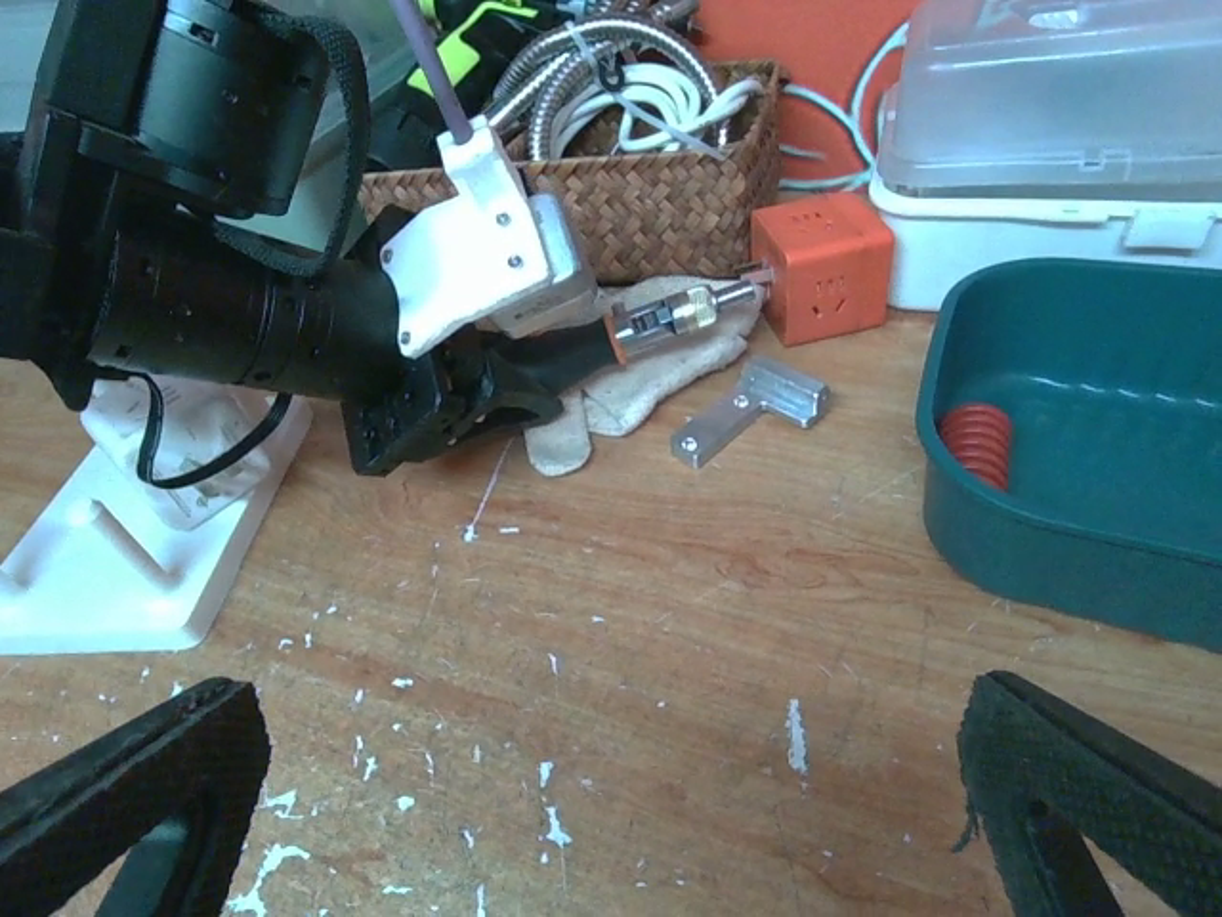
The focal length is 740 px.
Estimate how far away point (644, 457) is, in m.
0.37
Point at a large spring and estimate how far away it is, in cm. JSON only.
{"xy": [978, 444], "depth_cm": 30.9}
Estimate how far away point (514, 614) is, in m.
0.32
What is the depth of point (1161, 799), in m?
0.06
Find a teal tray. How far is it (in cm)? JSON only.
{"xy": [1146, 554], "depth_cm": 23.2}
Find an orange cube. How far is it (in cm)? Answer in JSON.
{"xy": [821, 268], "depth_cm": 38.5}
